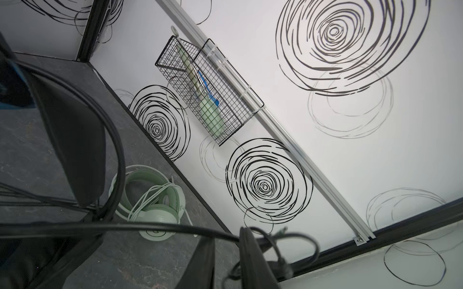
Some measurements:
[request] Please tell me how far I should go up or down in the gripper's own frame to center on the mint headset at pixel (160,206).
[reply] 24.6 cm down
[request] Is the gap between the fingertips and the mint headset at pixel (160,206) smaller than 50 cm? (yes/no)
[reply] yes
